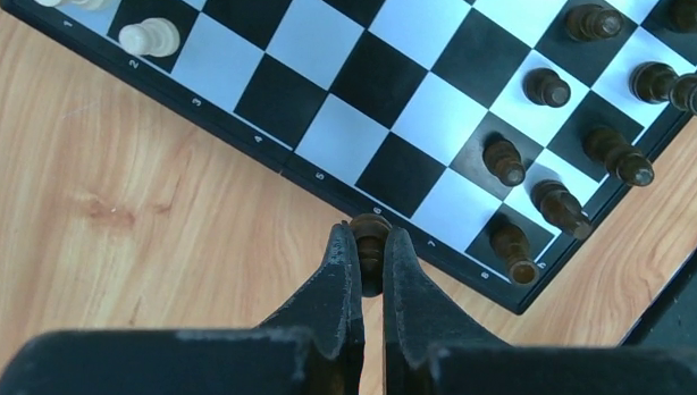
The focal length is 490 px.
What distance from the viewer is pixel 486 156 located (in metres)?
0.218

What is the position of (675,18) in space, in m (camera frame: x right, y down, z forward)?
(0.134, -0.073, 0.189)

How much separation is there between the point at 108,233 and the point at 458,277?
7.36 inches

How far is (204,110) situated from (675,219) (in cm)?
23.8

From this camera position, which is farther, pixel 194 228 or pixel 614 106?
pixel 194 228

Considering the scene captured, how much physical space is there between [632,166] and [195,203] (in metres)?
0.205

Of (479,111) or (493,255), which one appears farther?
(493,255)

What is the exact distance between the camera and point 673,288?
25.4 cm

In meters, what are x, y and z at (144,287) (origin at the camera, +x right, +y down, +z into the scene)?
(-0.113, 0.050, 0.283)

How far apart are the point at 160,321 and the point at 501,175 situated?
209mm

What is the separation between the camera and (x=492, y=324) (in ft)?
0.886

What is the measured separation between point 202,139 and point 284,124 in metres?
0.049

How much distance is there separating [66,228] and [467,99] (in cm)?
22.1

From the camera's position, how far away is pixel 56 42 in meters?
0.238

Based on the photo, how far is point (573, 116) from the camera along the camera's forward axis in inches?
8.26

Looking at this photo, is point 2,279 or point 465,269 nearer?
point 465,269

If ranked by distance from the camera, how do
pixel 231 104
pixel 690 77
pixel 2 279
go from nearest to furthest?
pixel 690 77 → pixel 231 104 → pixel 2 279

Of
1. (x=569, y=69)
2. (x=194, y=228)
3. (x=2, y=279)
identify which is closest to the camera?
(x=569, y=69)

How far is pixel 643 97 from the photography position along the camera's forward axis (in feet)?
0.642

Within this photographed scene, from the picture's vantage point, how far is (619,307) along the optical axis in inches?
10.22

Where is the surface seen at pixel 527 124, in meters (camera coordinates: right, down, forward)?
(0.080, -0.033, 0.213)

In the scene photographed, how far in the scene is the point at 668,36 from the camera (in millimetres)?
194

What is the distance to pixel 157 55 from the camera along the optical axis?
21.1cm
